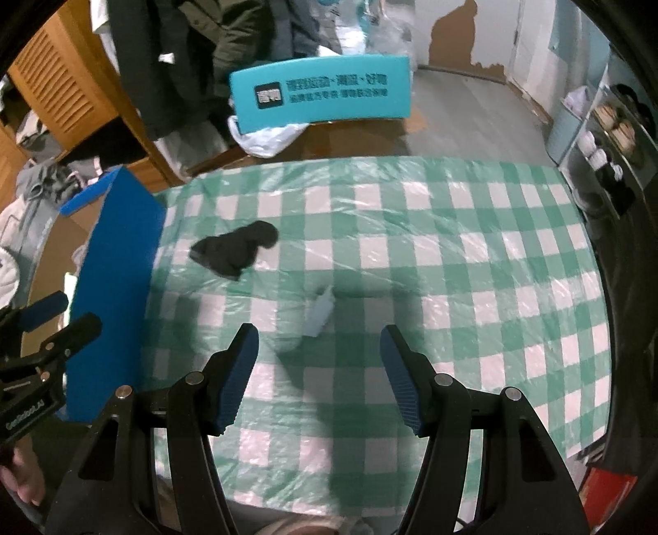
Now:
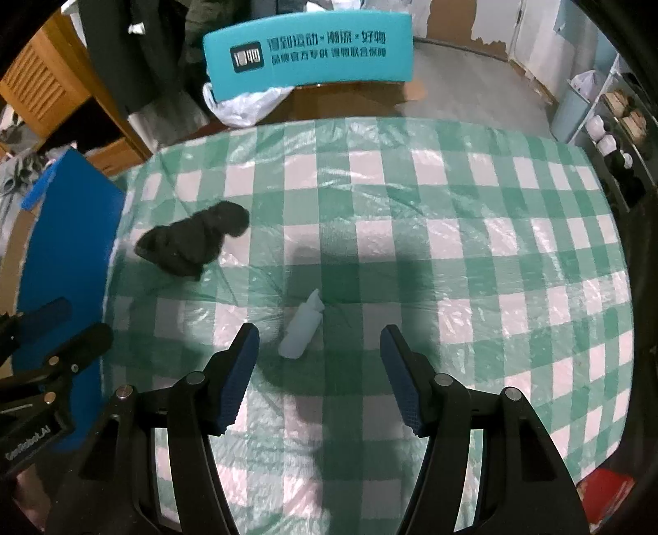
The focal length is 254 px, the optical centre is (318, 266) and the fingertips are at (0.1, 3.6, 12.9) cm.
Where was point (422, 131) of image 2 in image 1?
[412, 167]
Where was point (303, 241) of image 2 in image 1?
[320, 252]
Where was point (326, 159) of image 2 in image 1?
[337, 190]
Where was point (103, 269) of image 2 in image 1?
[147, 271]
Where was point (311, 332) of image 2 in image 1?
[325, 319]
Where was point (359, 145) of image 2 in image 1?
[362, 179]
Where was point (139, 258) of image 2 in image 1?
[189, 261]
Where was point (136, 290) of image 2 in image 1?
[182, 287]
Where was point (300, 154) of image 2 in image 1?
[317, 186]
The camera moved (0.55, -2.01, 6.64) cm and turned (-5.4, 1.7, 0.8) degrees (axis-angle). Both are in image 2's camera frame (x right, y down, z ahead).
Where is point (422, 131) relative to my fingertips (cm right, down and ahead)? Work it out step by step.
Match in image 1: (412, 167)
Lens distortion: too large to triangulate
Depth ≈ 20.3 cm
Right of the camera ≈ 9.9 cm
Down from the camera ≈ -12.8 cm
Offset = (right, down, depth) - fingertips = (9.9, -12.8, 20.3) - (0.1, 3.6, 12.9) = (9.8, -16.4, 7.4) cm
Between the fingers? no
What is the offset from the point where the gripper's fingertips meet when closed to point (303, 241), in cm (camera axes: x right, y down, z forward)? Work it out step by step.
Match in image 1: (320, 252)
Lens distortion: small
Without the rotation = (320, 252) rotated by (5.4, -1.7, -0.8) degrees = (312, 228)
Disparity in y = 228 - 241 = -13 px
Pixels from centre = 228 - 266 = -38 px
Depth = (focal length × move down - pixels from centre × move ahead) / disparity = (254 × (-2.01) - (-38) × 6.64) / (-13) = (-510.54 - (-252.32)) / (-13) = -258.22 / (-13) = 19.9 cm
Right of the camera = (x - centre x) × depth / focal length = (303 - 318) × 19.9 / 254 = -1.2 cm
Down from the camera = (y - centre y) × depth / focal length = (241 - 266) × 19.9 / 254 = -2.0 cm
Offset = (right, down, depth) - fingertips = (-1.2, -2.0, 19.9) - (0.1, 3.6, 12.9) = (-1.3, -5.6, 7.0) cm
Between the fingers? no
